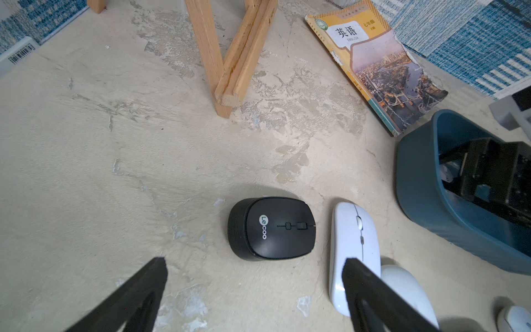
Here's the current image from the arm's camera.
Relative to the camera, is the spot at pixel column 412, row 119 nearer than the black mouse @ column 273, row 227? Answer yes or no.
no
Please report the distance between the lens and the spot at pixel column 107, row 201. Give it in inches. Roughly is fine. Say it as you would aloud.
seven inches
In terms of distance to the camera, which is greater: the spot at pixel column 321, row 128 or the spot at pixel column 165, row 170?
the spot at pixel column 321, row 128
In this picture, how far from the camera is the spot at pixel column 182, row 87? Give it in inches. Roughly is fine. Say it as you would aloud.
nine inches
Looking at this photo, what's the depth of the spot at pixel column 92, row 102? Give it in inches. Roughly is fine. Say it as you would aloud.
eight inches
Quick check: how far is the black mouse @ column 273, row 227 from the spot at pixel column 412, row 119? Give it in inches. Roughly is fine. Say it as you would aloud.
twelve inches
